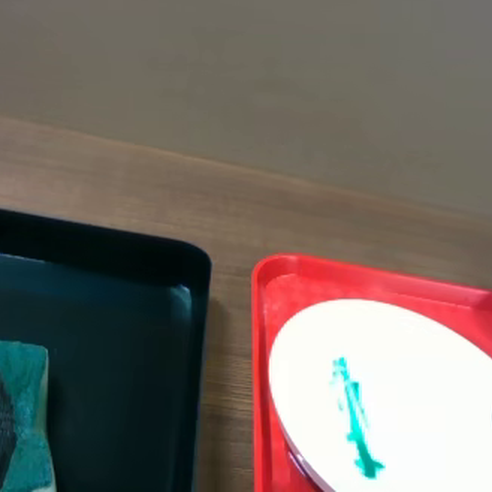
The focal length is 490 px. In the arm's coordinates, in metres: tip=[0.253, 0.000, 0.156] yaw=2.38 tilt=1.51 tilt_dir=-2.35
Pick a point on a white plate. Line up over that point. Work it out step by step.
White plate: at (404, 388)
Spot straight below the gripper: below the image
Gap right in the image ≈ 0.150 m
Gap up in the image ≈ 0.175 m
Image right, in the arm's axes = (cos(yaw), sin(yaw)) = (cos(2.38), sin(2.38)) = (-0.724, 0.690)
Image up, in the arm's axes = (-sin(yaw), cos(yaw)) = (-0.690, -0.724)
Move = gap right * image right + gap up * image up = 0.150 * (-0.724, 0.690) + 0.175 * (-0.690, -0.724) = (-0.229, -0.023) m
Goal = tip + move = (0.253, 0.000) + (-0.229, -0.023) = (0.024, -0.023) m
Distance to move = sqrt((-0.229)^2 + (-0.023)^2) = 0.230 m
Lined up already (within 0.02 m)? 0.230 >= 0.02, so no
